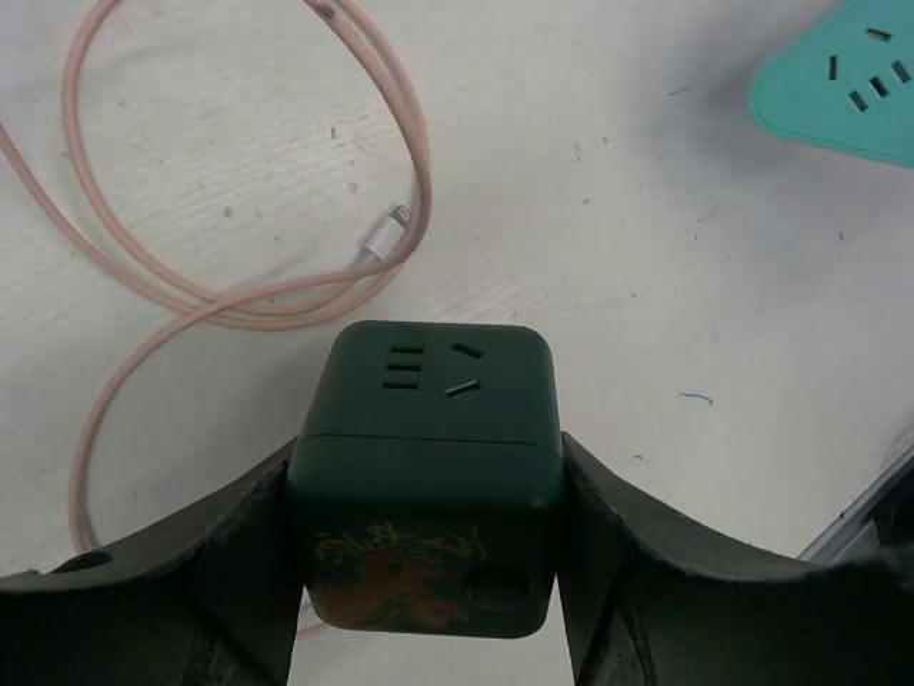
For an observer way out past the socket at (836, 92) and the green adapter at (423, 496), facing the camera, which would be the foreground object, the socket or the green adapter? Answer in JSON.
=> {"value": "the socket"}
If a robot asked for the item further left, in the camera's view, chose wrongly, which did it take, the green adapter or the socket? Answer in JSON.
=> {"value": "the socket"}
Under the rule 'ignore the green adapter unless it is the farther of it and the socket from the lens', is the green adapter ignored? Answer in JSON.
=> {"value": "yes"}
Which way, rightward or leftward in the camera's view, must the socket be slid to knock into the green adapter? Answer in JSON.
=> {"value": "leftward"}
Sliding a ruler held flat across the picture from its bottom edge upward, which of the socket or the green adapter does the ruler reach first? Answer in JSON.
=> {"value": "the green adapter"}
